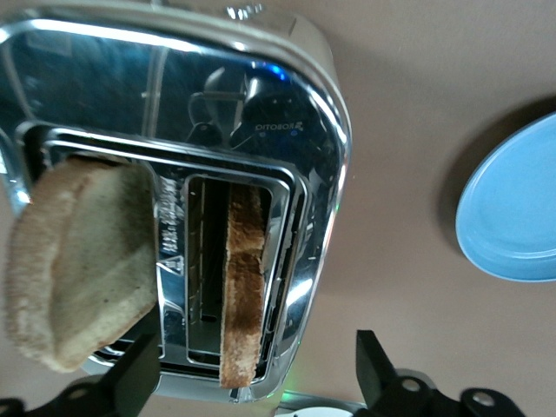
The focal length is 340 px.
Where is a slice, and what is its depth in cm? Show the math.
Position in the image: (82, 281)
Opposite edges: (8, 264), (155, 264)
Size in the image = 155 - 8 = 147 px
Actual size ≈ 6.2 cm
Distance from the camera = focal length × actual size / size in the image = 340 × 6.2 / 147 = 14.3 cm
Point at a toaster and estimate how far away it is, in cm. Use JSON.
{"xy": [215, 95], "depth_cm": 11.8}
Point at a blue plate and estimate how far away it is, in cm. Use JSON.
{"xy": [506, 208], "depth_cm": 33.7}
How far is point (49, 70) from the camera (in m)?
0.118
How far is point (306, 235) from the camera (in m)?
0.154
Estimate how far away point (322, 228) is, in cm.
15.4
